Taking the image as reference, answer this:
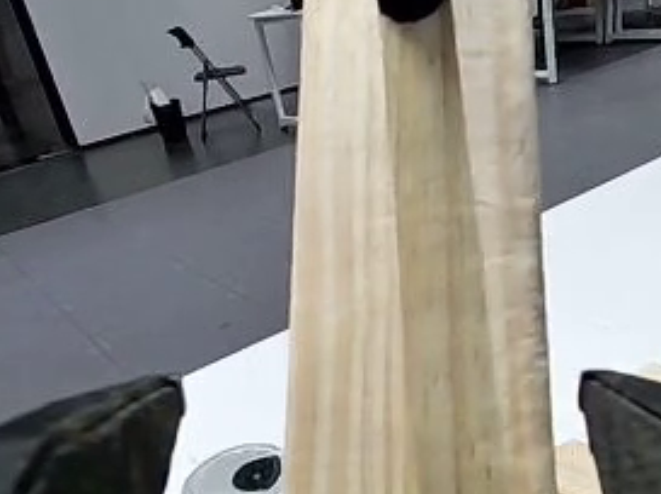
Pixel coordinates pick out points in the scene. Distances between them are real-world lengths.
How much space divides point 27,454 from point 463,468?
0.170 feet

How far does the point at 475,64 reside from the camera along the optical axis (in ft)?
0.385

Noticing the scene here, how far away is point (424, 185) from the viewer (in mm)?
112

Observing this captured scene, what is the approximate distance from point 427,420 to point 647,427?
0.103 ft

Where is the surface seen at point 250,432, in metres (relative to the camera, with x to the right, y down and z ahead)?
(-0.046, 0.104, 0.411)

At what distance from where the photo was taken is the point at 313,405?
0.104 m

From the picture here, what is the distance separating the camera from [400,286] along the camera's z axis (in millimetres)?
108

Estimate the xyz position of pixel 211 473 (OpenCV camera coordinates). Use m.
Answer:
(-0.062, 0.118, 0.380)

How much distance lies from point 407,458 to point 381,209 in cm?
3.8

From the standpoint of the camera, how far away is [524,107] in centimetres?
11.3

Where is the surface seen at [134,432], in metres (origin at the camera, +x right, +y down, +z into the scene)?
(-0.023, 0.022, 0.088)

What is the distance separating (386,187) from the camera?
0.114 metres

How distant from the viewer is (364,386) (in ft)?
0.337

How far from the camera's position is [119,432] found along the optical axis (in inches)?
3.31

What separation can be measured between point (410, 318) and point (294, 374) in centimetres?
1.9

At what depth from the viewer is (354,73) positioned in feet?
0.407
